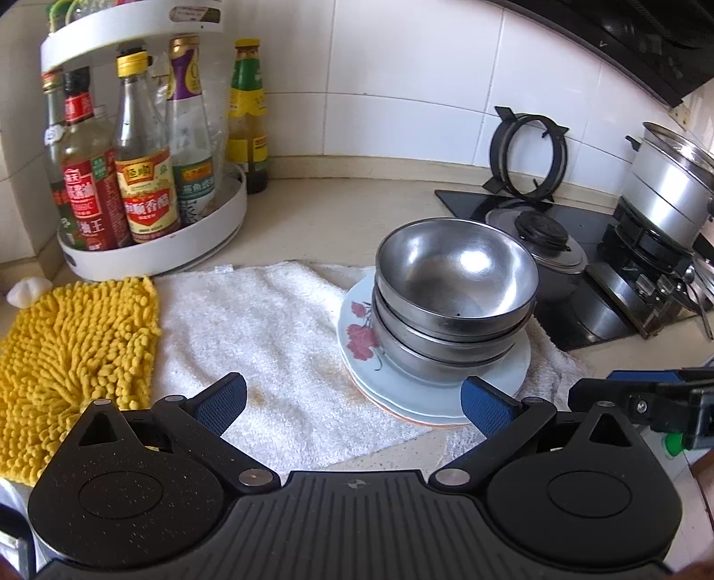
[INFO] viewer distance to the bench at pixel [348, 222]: 49 cm.
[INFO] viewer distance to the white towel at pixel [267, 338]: 30 cm.
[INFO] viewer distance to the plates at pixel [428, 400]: 24 cm.
